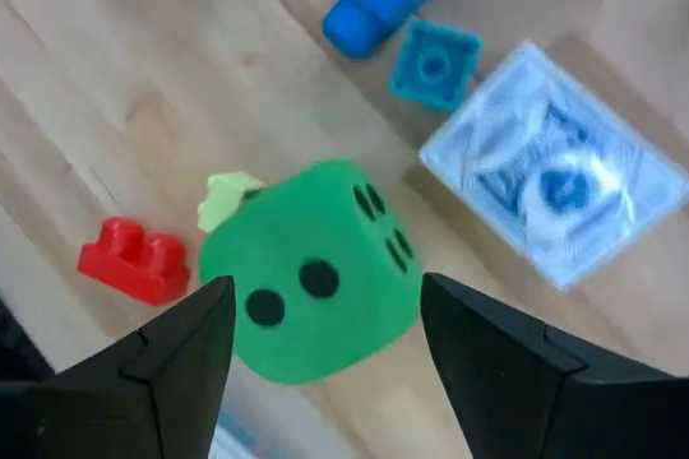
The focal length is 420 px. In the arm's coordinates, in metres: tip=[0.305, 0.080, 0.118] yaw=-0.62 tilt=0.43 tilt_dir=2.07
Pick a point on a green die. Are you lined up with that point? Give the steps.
Green die: at (313, 250)
Going straight down, the gripper lands at: (379, 254)
Offset right in the picture ≈ -0.024 m
Offset up in the picture ≈ 0.000 m
Picture right, in the arm's axes = (cos(yaw), sin(yaw)) = (cos(-0.62), sin(-0.62)) = (0.814, -0.581)
Picture up, in the arm's axes = (-sin(yaw), cos(yaw)) = (0.581, 0.814)
Move = offset right × picture right + offset up × picture up = -0.024 × (0.814, -0.581) + 0.000 × (0.581, 0.814) = (-0.020, 0.014) m
Goal = tip + move = (0.305, 0.080) + (-0.020, 0.014) = (0.285, 0.094) m
Length of the move = √((-0.020)² + 0.014²) = 0.024 m
Lined up (within 0.02 m)? 0.024 ≥ 0.02, so no
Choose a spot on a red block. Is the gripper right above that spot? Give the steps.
Red block: at (134, 260)
Going straight down, the gripper lands at: (379, 254)
Offset right in the picture ≈ -0.159 m
Offset up in the picture ≈ -0.029 m
Picture right, in the arm's axes = (cos(yaw), sin(yaw)) = (cos(-0.62), sin(-0.62)) = (0.814, -0.581)
Picture up, in the arm's axes = (-sin(yaw), cos(yaw)) = (0.581, 0.814)
Move = offset right × picture right + offset up × picture up = -0.159 × (0.814, -0.581) + (-0.029) × (0.581, 0.814) = (-0.146, 0.069) m
Goal = tip + move = (0.305, 0.080) + (-0.146, 0.069) = (0.159, 0.149) m
Length of the move = √((-0.146)² + 0.069²) = 0.161 m
Lined up (within 0.02 m)? 0.161 ≥ 0.02, so no
